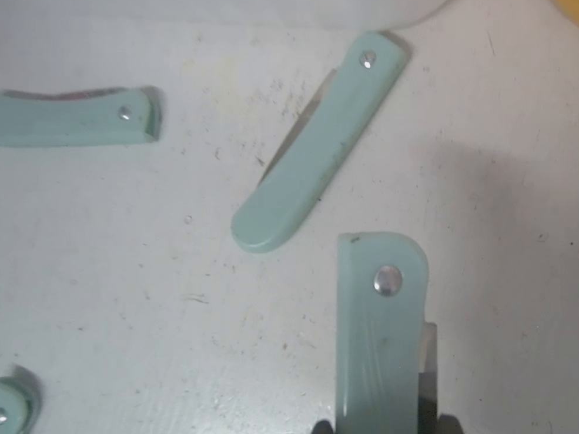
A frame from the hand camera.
1. Compute the real length of the pale mint fruit knife at [339, 111].
Approximately 10.0 centimetres
